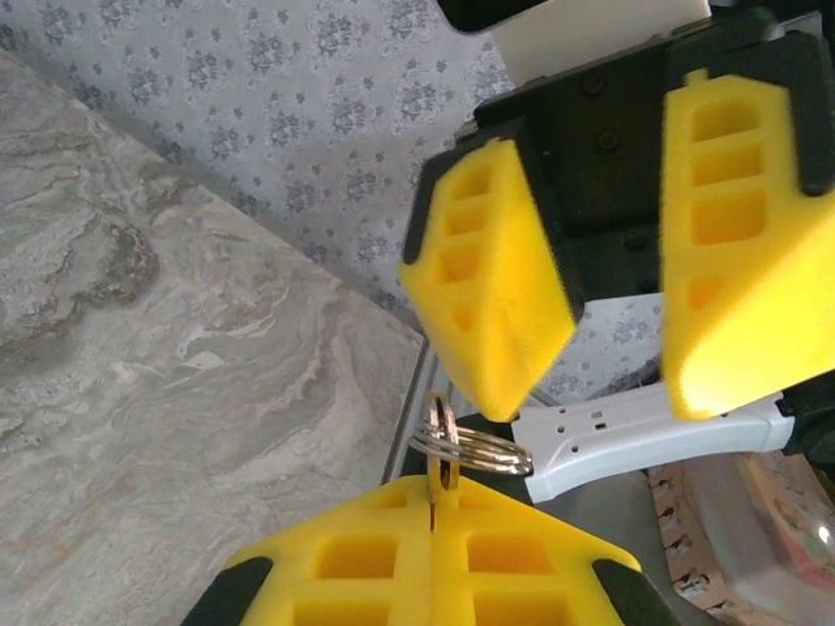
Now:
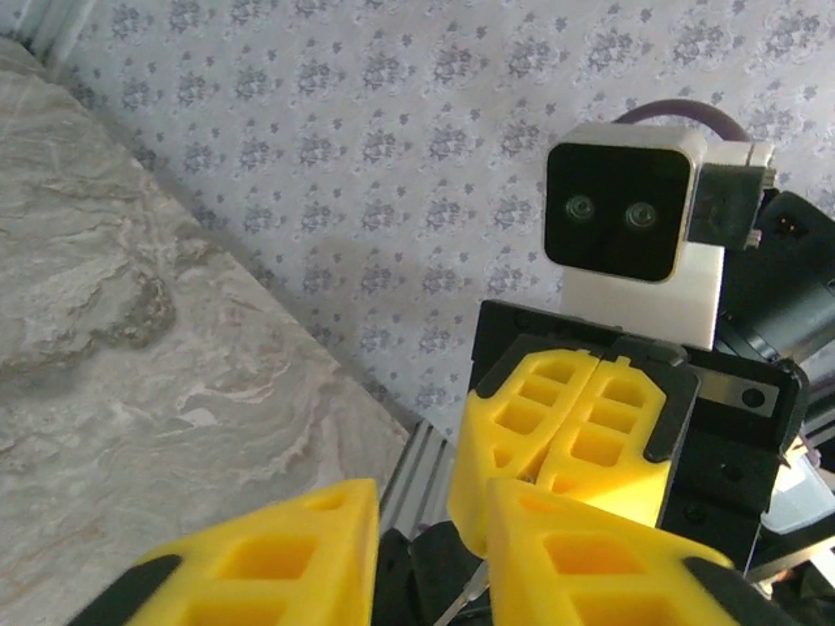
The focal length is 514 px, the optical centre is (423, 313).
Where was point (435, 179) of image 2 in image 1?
[402, 62]
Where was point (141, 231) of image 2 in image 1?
[102, 179]
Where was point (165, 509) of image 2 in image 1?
[188, 455]
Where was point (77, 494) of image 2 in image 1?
[98, 457]
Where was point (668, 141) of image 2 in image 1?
moved
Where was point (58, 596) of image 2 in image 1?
[103, 550]
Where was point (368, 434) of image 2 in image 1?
[381, 346]
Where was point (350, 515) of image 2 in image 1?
on the gripper
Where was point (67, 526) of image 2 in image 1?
[95, 487]
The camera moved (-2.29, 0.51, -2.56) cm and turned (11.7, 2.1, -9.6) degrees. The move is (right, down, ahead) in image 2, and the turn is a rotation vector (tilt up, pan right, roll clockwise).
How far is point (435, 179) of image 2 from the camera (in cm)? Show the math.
In image 1: (402, 62)
Lens distortion: small
Without the rotation = (402, 62) rotated by (-11.7, -2.1, 9.6) degrees = (416, 180)
Disparity in x = 416 - 435 = -19 px
Pixels from centre = 416 - 423 = -7 px
Depth = (focal length * move right - pixels from centre * move ahead) / disparity = (514 * (-2.29) - (-7) * (-2.56)) / (-19) = (-1177.06 - 17.92) / (-19) = -1194.98 / (-19) = 62.9 cm
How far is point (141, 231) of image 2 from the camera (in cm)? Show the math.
In image 1: (102, 179)
Lens distortion: small
Without the rotation = (102, 179) rotated by (-11.7, -2.1, 9.6) degrees = (107, 233)
Disparity in x = 107 - 141 = -34 px
Pixels from centre = 107 - 423 = -316 px
Depth = (focal length * move right - pixels from centre * move ahead) / disparity = (514 * (-2.29) - (-316) * (-2.56)) / (-34) = (-1177.06 - 808.96) / (-34) = -1986.02 / (-34) = 58.4 cm
